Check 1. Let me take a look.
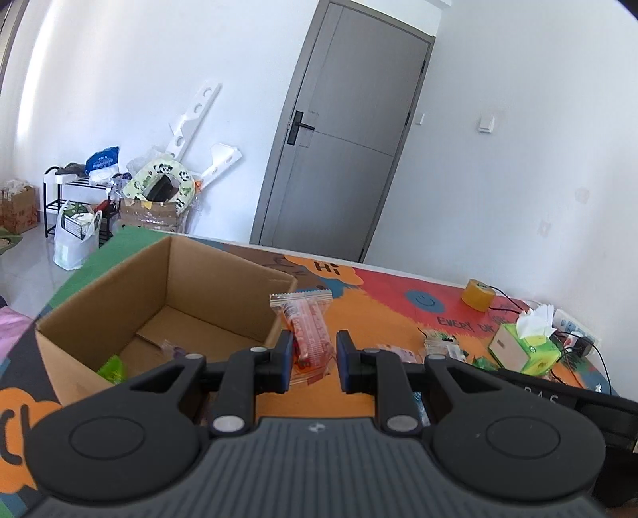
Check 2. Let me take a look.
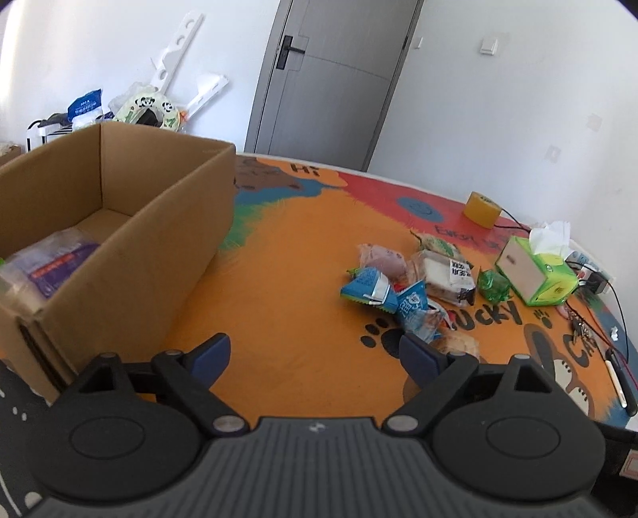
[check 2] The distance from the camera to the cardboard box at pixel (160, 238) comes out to 5 inches.
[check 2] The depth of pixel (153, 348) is 5 inches.
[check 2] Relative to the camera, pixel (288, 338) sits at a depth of 8 inches.
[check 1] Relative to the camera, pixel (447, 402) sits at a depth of 3 inches.
